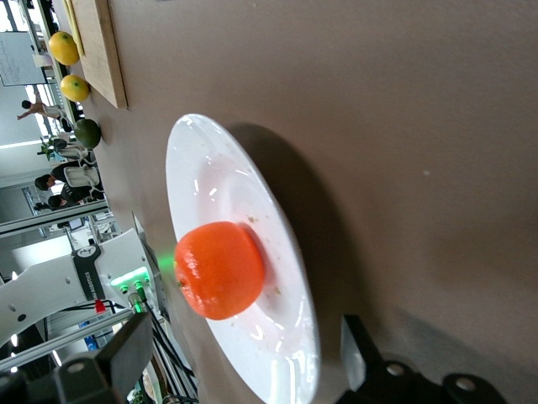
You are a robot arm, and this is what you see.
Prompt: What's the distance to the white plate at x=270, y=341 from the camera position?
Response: 22.8 cm

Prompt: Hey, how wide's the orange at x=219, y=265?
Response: 5.4 cm

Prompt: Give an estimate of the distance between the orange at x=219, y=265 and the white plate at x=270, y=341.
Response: 7.2 cm

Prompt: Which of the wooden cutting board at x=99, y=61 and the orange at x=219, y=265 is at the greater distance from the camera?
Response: the wooden cutting board

